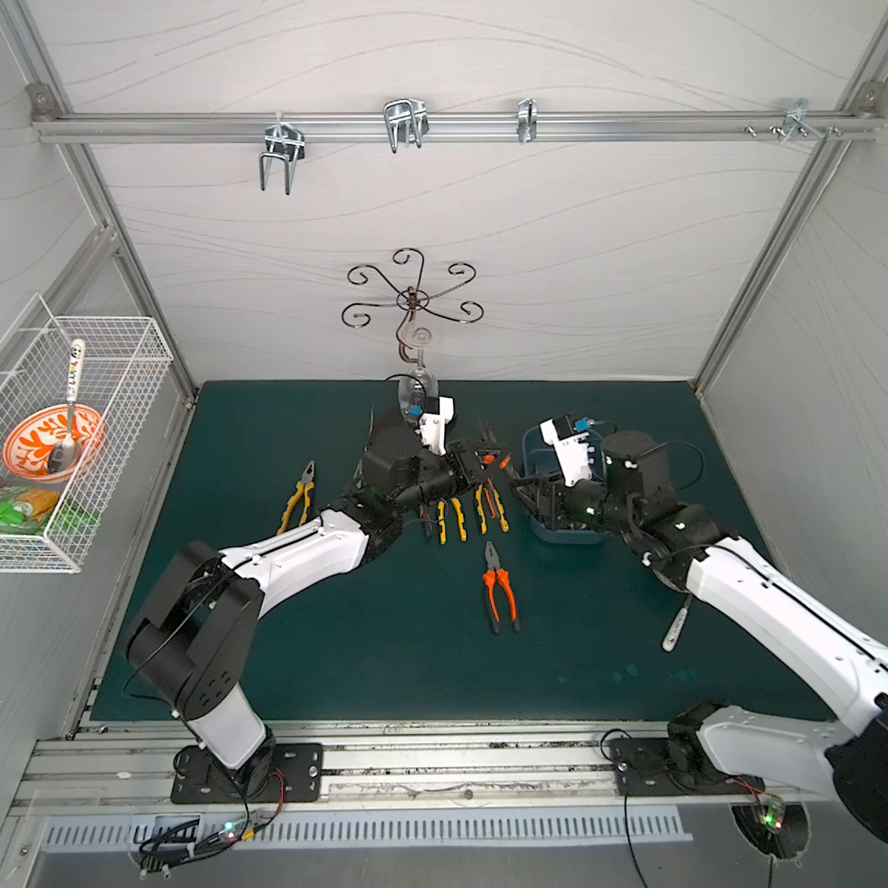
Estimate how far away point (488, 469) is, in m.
0.77
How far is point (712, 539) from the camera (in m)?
0.56
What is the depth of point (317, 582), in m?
0.59
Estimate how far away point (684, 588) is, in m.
0.57
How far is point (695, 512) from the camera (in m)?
0.61
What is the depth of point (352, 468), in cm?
107.4
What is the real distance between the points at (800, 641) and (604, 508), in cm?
23.8
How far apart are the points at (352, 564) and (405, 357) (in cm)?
48.2
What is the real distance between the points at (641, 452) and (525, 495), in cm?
19.9
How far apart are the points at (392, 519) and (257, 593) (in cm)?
23.2
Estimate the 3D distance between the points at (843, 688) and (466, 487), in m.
0.42
